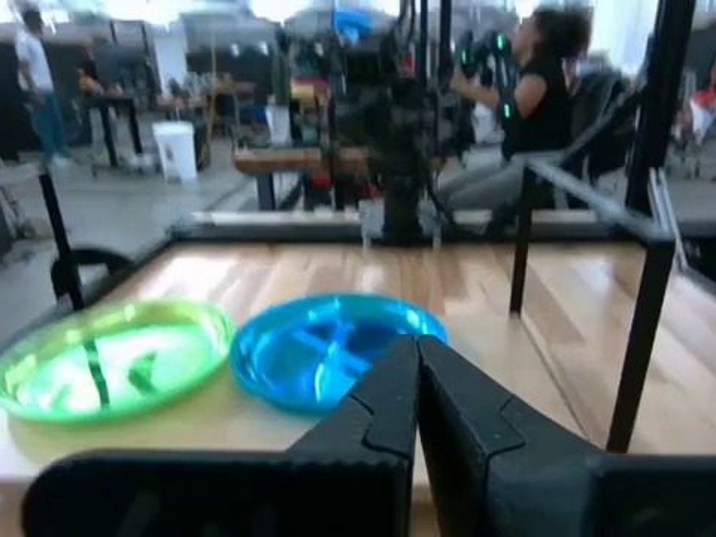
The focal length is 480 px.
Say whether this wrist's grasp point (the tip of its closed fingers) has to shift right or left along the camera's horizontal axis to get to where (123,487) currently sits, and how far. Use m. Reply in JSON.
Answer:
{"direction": "left", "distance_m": 0.031}

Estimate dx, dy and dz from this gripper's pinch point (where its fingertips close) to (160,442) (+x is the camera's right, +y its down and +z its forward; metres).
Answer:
(-0.131, 0.083, 0.180)

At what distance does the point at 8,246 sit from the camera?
129.00 inches

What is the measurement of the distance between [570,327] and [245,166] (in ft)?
4.729

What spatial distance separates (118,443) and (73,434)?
3.2 cm

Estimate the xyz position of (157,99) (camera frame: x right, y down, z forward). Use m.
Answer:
(-2.174, -1.841, 5.325)

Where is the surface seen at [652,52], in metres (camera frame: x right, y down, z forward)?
(0.401, -0.293, 0.638)

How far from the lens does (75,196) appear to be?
15.243ft

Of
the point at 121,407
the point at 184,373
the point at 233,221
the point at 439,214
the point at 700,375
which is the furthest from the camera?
the point at 233,221

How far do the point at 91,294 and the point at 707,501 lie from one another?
63.6 centimetres

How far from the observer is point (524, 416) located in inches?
2.60

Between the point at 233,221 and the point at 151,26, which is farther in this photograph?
the point at 151,26

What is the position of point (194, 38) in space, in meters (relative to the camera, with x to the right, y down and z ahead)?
(-1.739, -2.462, 5.217)

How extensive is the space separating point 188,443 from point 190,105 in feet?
18.863

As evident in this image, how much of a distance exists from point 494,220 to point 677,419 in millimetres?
425

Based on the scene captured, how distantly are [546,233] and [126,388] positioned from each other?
2.039 feet

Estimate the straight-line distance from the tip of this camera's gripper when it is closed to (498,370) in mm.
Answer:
258

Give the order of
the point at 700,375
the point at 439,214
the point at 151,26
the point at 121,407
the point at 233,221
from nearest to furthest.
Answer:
the point at 121,407, the point at 700,375, the point at 439,214, the point at 233,221, the point at 151,26

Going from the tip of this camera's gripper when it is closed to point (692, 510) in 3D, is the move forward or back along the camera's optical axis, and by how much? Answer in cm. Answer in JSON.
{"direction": "back", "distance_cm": 7.4}

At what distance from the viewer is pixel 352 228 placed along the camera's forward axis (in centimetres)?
79.5

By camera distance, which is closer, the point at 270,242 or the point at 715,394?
the point at 715,394

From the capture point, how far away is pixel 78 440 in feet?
0.961

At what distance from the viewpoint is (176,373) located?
0.355m

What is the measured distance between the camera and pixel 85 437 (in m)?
0.296

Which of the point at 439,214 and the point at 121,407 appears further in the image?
the point at 439,214

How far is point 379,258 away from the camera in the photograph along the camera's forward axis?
0.703 metres

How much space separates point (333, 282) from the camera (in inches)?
24.62
